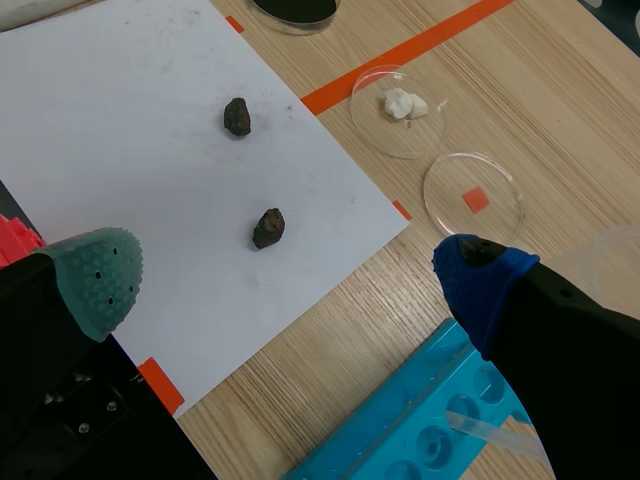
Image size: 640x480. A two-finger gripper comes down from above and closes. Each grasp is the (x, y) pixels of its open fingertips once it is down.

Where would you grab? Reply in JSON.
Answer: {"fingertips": [[211, 126], [261, 118]]}

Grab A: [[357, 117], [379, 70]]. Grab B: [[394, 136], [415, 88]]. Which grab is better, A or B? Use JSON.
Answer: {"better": "B", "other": "misses"}

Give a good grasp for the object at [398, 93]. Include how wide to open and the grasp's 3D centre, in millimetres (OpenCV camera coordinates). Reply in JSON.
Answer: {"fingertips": [[374, 130], [434, 92]], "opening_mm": 80, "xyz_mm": [70, -112, 344]}

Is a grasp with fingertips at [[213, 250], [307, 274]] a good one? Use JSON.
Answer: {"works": false, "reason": "misses"}

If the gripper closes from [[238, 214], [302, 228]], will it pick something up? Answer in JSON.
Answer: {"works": true}

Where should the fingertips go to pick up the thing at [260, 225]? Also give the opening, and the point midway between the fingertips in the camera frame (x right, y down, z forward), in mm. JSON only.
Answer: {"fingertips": [[239, 227], [297, 233]], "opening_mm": 41, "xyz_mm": [-41, -5, 278]}

